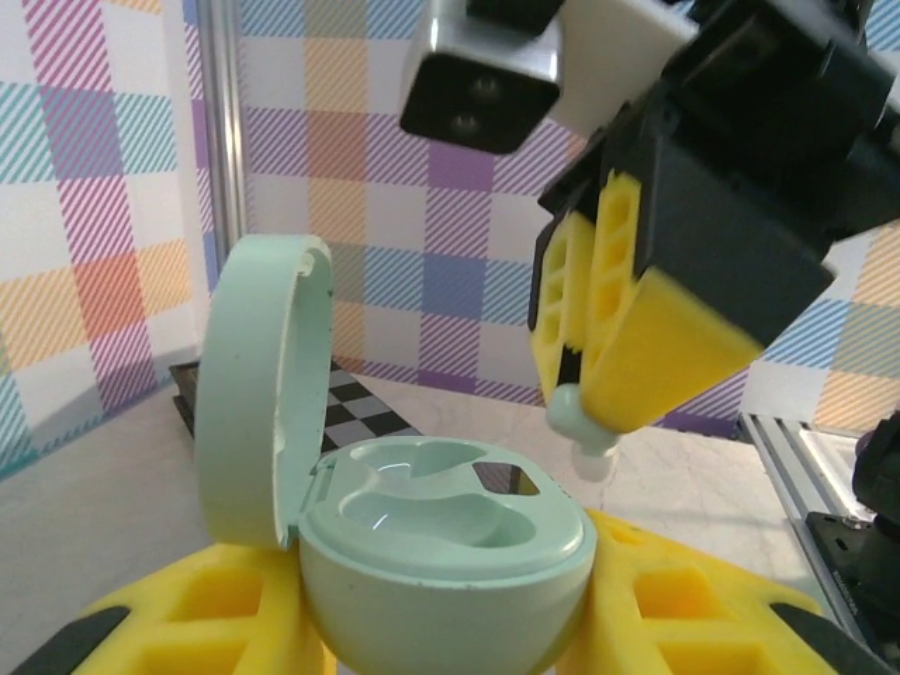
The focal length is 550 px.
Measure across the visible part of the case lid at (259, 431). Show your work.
Real size ≈ 3.7 cm
Edges: (250, 544), (275, 236)
Apparent size = √((275 − 250)² + (544 − 236)²) = 309 px
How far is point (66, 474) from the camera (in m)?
0.52
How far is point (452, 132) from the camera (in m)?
0.17
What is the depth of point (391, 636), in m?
0.06
